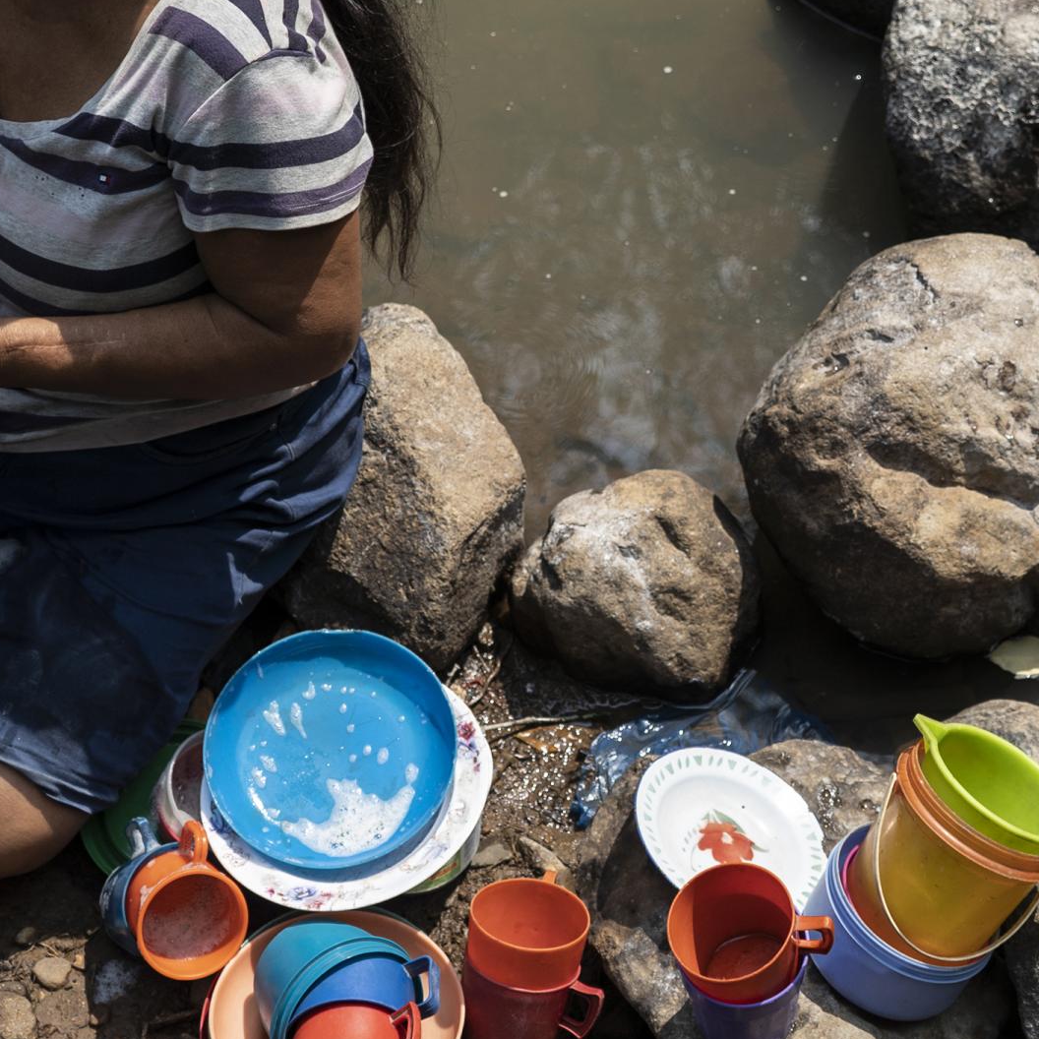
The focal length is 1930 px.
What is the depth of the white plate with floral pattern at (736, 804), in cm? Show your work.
Opposite edges: (637, 829), (821, 829)
Physical size ≈ 29.2 cm
Size in the image = 821 − 637 = 184 px
Distance from the camera = focal length × physical size ÷ size in the image = 1930 × 29.2 ÷ 184 = 306.3 cm
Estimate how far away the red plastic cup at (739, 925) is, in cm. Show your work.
Opposite edges: (667, 931), (833, 931)
Physical size ≈ 24.3 cm
Size in the image = 833 − 667 = 166 px
Distance from the camera = focal length × physical size ÷ size in the image = 1930 × 24.3 ÷ 166 = 282.5 cm
